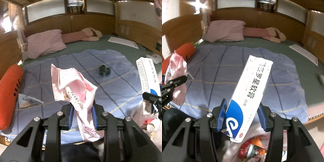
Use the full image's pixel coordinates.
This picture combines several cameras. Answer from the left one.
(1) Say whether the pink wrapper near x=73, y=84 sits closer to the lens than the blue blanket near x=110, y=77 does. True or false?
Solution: True.
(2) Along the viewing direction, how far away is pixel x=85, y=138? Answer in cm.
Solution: Approx. 9.3 cm.
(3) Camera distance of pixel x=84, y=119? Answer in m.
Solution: Approx. 0.087 m.
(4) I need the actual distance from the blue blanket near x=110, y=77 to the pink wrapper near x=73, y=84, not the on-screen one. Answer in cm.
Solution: Approx. 38.8 cm.
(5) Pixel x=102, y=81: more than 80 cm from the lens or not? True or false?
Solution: False.
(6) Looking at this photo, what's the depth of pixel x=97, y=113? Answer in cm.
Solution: Approx. 7.6 cm.
